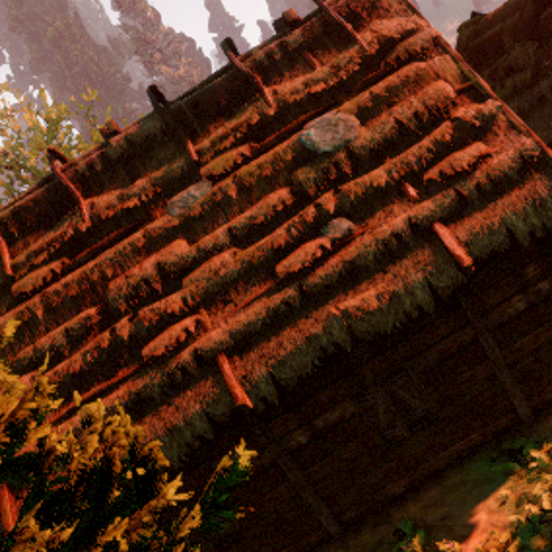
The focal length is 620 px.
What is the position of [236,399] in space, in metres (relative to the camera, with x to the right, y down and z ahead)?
(-0.58, 1.89, 9.48)

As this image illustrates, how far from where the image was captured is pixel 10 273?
40.9ft

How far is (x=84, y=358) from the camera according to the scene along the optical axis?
1101 cm

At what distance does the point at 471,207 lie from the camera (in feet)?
32.1

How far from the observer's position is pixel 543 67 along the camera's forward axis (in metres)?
14.6

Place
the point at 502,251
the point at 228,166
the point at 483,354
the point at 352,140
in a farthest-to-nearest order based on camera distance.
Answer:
1. the point at 228,166
2. the point at 352,140
3. the point at 483,354
4. the point at 502,251

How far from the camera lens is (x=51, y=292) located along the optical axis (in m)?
11.9

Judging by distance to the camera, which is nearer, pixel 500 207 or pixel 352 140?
pixel 500 207

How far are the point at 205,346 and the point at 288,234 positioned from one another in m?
2.33

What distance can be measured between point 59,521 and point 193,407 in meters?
4.48

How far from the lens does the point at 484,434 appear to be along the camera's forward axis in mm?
10418

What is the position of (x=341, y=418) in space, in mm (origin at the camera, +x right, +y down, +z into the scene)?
(1113, 2429, 10304)

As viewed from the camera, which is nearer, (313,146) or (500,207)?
(500,207)

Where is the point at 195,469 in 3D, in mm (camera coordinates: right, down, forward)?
(-1320, 3245, 10370)

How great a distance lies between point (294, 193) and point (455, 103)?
3180 millimetres

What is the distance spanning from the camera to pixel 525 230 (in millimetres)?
9439

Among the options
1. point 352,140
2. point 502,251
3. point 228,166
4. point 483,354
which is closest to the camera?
point 502,251

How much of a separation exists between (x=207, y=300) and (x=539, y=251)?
5588 mm

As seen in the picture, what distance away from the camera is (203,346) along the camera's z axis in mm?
10166

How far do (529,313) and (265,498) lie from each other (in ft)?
18.2

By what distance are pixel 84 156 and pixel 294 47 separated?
4559mm

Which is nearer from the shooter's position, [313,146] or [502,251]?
[502,251]

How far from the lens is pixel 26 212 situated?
43.0ft
